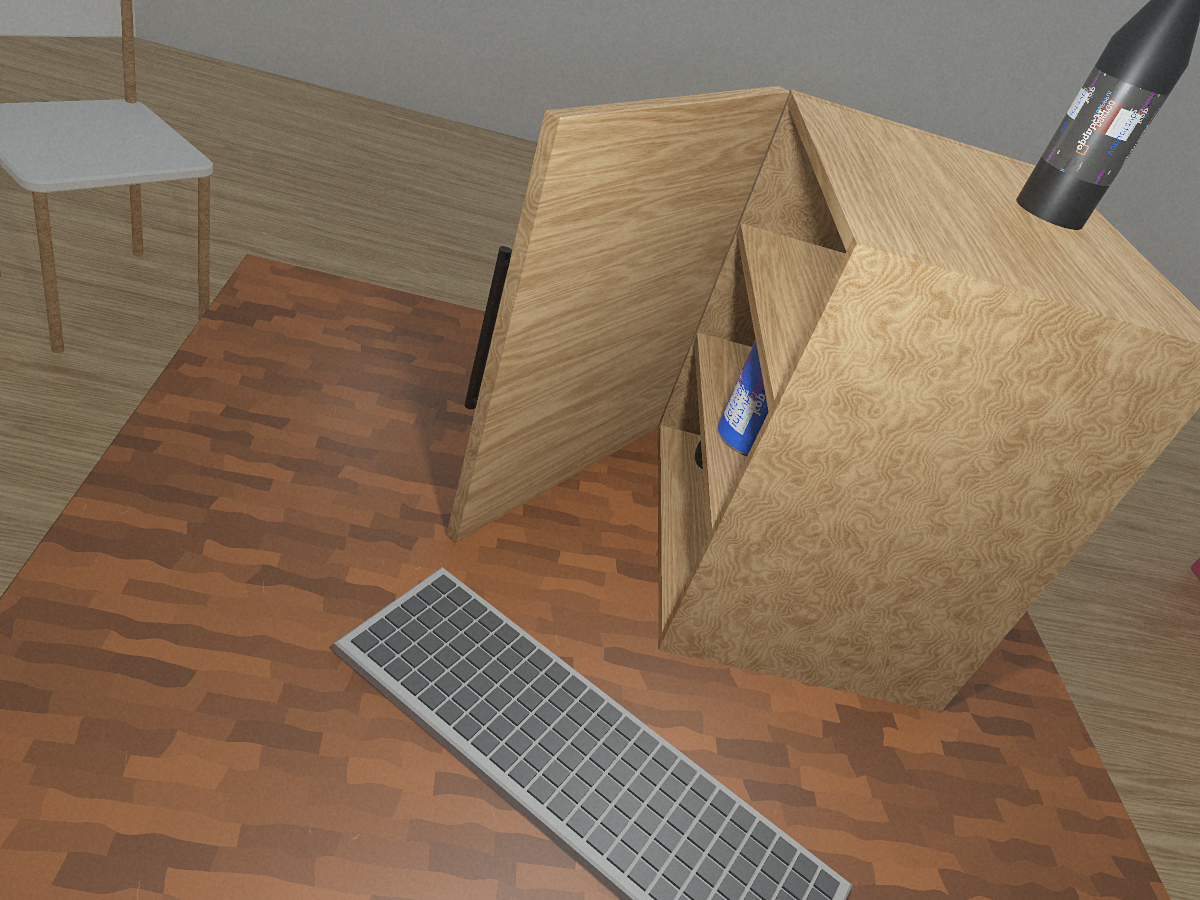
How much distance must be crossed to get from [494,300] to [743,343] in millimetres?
376

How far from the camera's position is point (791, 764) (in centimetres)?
77.3

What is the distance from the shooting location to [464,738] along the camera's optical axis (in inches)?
27.19

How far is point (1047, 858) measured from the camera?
770mm

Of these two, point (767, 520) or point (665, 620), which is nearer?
point (767, 520)

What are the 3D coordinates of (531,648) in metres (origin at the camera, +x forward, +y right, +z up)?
(0.772, -0.060, -0.173)

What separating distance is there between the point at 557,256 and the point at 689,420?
42.8cm

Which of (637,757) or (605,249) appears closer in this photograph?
(637,757)

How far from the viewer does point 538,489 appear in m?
0.943

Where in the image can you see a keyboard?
(574, 756)

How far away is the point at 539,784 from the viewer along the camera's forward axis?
2.213 ft

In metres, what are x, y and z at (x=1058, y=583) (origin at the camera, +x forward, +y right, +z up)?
(2.625, 1.359, -0.396)

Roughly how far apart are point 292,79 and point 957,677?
412.9cm

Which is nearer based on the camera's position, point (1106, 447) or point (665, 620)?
point (1106, 447)

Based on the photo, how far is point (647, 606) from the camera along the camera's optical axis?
0.873m

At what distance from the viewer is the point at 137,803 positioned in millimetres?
601

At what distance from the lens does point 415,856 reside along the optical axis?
625 millimetres

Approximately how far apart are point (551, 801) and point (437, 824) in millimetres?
85
